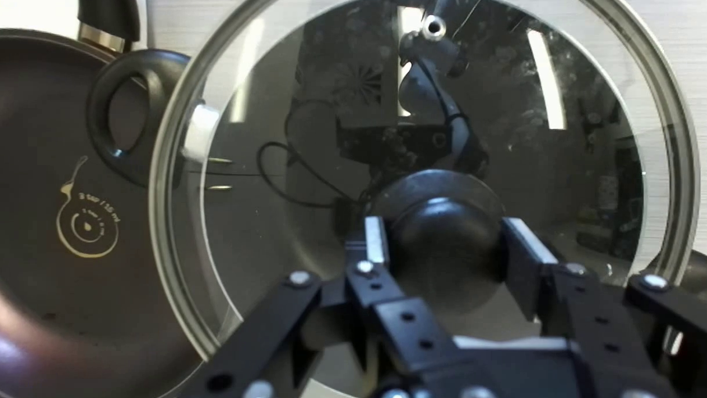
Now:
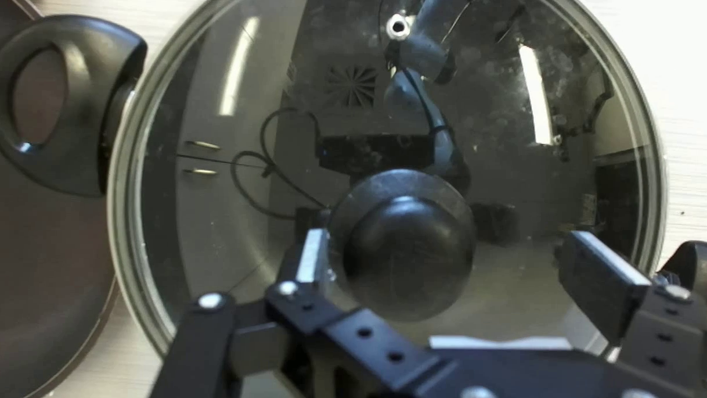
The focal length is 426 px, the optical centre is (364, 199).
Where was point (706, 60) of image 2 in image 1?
out of view
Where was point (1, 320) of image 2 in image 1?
[135, 330]
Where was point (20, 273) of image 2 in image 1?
[147, 293]
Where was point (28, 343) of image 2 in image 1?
[158, 349]
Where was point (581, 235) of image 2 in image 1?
moved
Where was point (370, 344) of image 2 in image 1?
on the gripper
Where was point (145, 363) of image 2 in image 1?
hidden
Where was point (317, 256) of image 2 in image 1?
moved
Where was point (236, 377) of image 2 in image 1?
on the gripper
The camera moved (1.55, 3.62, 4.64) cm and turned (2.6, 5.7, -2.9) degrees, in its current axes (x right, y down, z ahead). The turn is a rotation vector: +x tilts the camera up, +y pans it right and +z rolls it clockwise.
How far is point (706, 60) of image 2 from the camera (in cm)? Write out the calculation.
In image 1: out of view, so can't triangulate
Depth by eye ≈ 29.4 cm
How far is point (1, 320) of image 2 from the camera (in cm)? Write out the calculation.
In image 1: (135, 330)
Lens distortion: small
Without the rotation = (135, 330) rotated by (-2.6, -5.7, 2.9) degrees = (65, 347)
Shift in x = 65 − 1 = 64 px
Pixels from centre = 65 − 364 = -299 px
Depth = (focal length × move right − pixels from centre × move ahead) / shift = (426 × 1.55 − (-299) × 4.64) / 64 = (660.3 − (-1387.36)) / 64 = 2047.66 / 64 = 32.0 cm
